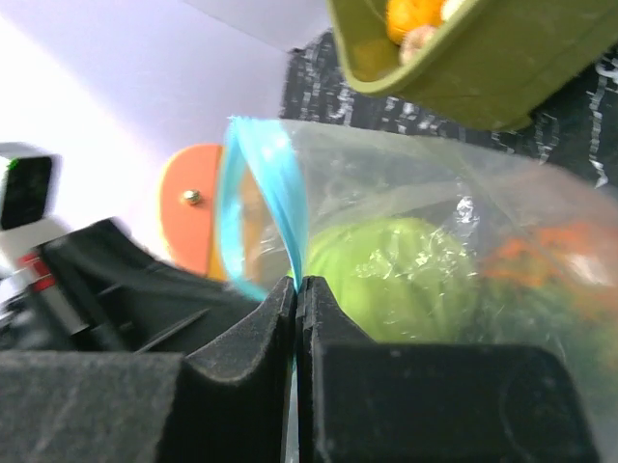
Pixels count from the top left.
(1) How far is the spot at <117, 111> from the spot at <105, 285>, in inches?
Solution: 26.2 inches
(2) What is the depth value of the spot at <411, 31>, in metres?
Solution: 0.431 metres
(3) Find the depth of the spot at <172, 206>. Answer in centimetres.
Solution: 57.6 centimetres
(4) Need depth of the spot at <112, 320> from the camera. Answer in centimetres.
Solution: 23.4 centimetres
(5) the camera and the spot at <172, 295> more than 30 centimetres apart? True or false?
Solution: False
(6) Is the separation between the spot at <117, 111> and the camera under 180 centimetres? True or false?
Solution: True
